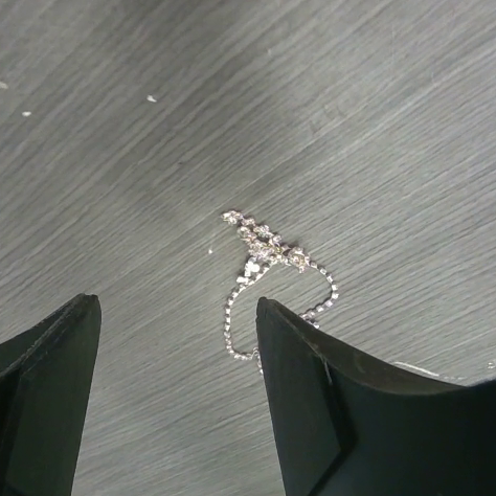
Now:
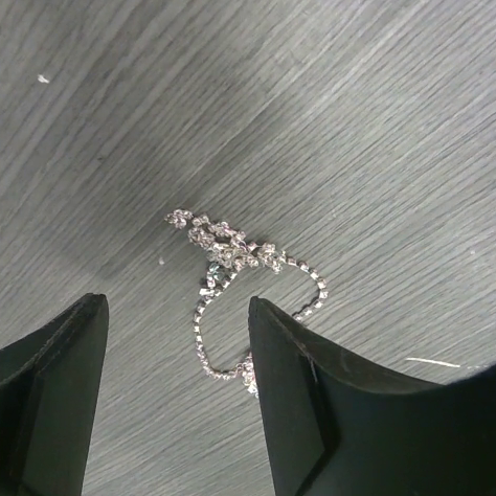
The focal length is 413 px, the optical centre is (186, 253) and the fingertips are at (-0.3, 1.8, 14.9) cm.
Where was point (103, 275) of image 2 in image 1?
[161, 255]
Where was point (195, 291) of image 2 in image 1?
[233, 279]
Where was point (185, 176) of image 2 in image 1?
[242, 185]
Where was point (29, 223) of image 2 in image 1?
[113, 205]
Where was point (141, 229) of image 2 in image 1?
[200, 222]
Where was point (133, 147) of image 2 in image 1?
[207, 158]
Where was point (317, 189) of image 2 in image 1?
[341, 210]
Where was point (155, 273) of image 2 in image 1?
[203, 260]
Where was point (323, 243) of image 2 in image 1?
[340, 253]
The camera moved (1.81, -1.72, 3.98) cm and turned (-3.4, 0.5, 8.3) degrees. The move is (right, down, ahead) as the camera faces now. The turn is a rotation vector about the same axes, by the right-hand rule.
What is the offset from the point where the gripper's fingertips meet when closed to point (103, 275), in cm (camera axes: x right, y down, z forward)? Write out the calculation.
Same point in image 1: (161, 255)
Lens distortion: small
Corrected for the turn = (161, 255) rotated by (3.4, -0.5, -8.3) degrees = (156, 234)
Shift in x = 156 - 103 = 53 px
Pixels from centre = 156 - 186 = -30 px
Depth = (focal length * move right - pixels from centre * move ahead) / shift = (413 * 1.81 - (-30) * 3.98) / 53 = (747.53 - (-119.4)) / 53 = 866.93 / 53 = 16.4 cm
Right of the camera = (x - centre x) * depth / focal length = (103 - 186) * 16.4 / 413 = -3.3 cm
Down from the camera = (y - centre y) * depth / focal length = (275 - 253) * 16.4 / 413 = 0.9 cm
From the fingertips = (right, down, depth) - fingertips = (-3.3, 0.9, 16.4) - (-0.3, 1.8, 14.9) = (-3.0, -0.9, 1.5) cm
Would the fingertips close on that exact spot? no
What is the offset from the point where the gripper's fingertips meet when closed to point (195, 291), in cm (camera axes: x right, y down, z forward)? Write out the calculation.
Same point in image 1: (233, 279)
Lens distortion: small
Corrected for the turn = (233, 279) rotated by (3.4, -0.5, -8.3) degrees = (231, 248)
Shift in y = 248 - 291 = -43 px
Pixels from centre = 248 - 253 = -5 px
Depth = (focal length * move down - pixels from centre * move ahead) / shift = (413 * (-1.72) - (-5) * 3.98) / (-43) = (-710.36 - (-19.9)) / (-43) = -690.46 / (-43) = 16.1 cm
Right of the camera = (x - centre x) * depth / focal length = (195 - 186) * 16.1 / 413 = 0.4 cm
Down from the camera = (y - centre y) * depth / focal length = (291 - 253) * 16.1 / 413 = 1.5 cm
From the fingertips = (right, down, depth) - fingertips = (0.4, 1.5, 16.1) - (-0.3, 1.8, 14.9) = (0.7, -0.3, 1.2) cm
Would the fingertips close on that exact spot? maybe
